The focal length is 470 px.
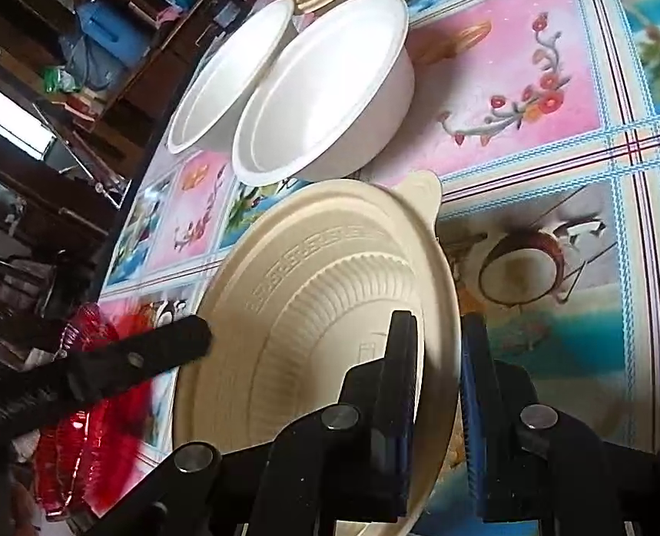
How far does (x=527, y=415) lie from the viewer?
0.08 meters

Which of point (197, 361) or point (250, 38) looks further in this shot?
point (250, 38)

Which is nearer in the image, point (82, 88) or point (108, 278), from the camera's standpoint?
point (108, 278)

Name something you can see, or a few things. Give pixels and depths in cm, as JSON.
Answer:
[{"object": "beige ribbed plate", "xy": [301, 312], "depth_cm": 20.2}]

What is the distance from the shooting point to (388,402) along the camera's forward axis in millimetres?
89

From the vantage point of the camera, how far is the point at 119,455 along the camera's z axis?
1.055 ft

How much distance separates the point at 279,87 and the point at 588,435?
28.2cm

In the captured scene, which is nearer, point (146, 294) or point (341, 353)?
point (341, 353)

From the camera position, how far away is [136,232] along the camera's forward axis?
0.54 meters

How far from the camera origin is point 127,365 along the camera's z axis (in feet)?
0.54

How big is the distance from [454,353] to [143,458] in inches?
11.62

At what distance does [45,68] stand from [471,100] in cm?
238.2

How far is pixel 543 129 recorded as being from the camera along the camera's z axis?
0.18 metres

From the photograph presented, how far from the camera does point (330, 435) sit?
0.08 metres

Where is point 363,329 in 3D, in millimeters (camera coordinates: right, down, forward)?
(12, 24, 184)

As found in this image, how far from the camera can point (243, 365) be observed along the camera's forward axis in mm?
203

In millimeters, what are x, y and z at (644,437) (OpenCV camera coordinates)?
(85, 52, 106)

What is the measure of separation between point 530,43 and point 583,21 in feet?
0.10
